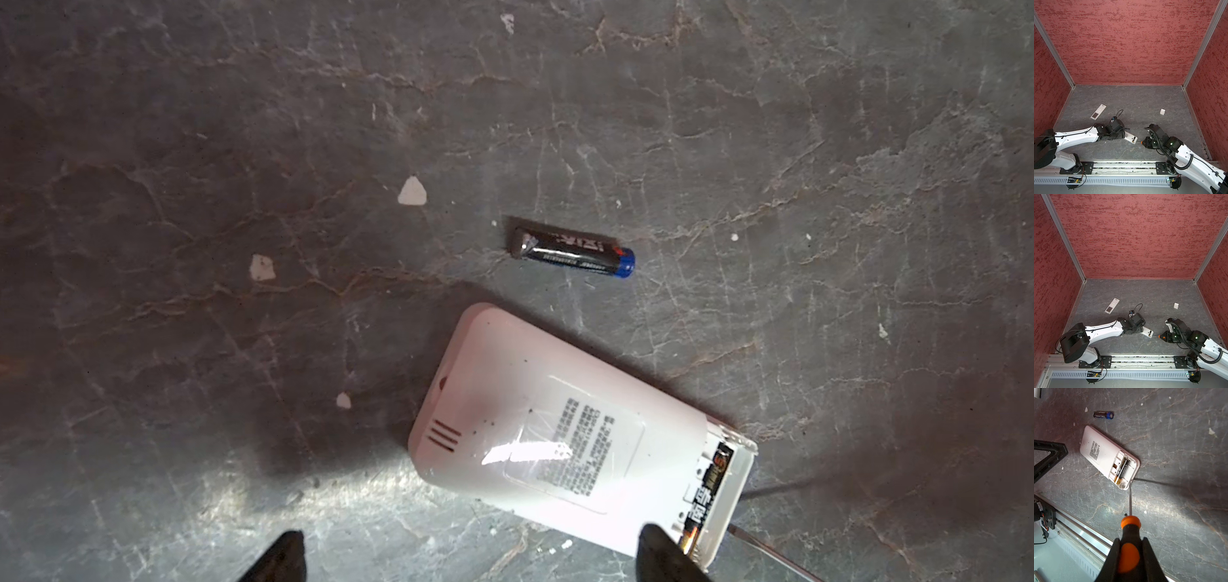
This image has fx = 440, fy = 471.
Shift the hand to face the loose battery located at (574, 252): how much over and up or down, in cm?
Just 3.5 cm to the right and 3.6 cm up.

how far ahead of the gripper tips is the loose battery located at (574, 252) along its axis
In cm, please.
Something like 7.2 cm.

